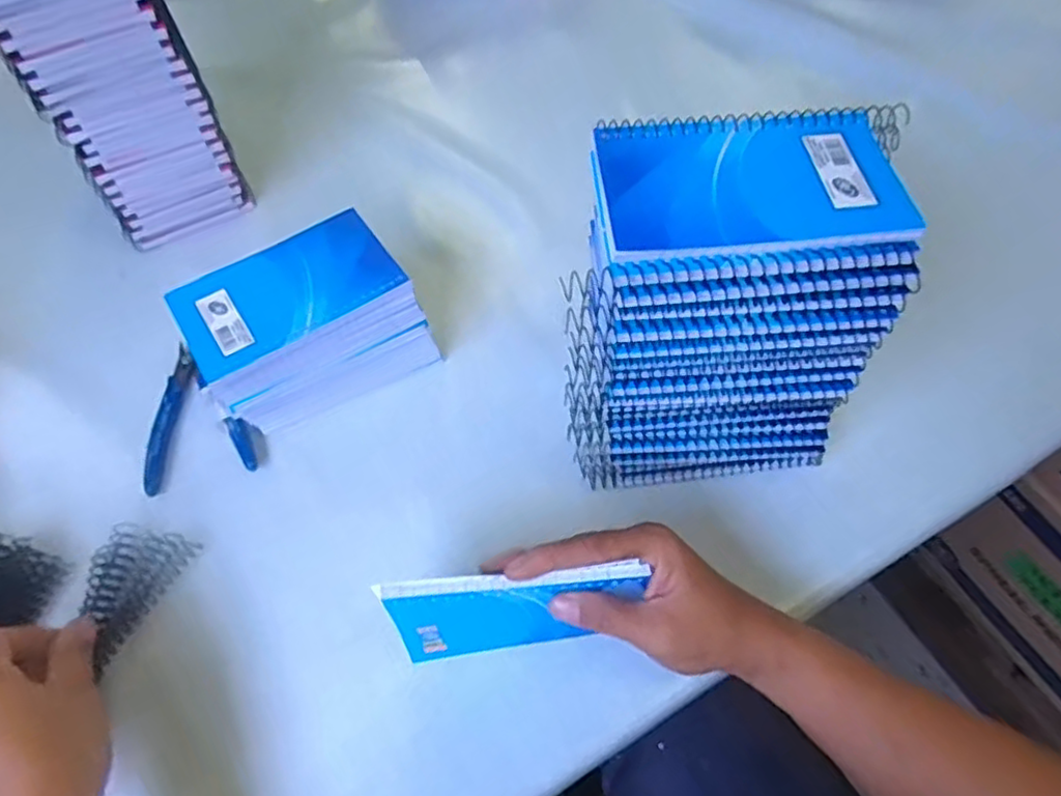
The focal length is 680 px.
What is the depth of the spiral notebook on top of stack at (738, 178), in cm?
30.4
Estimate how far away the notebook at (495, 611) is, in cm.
35.4
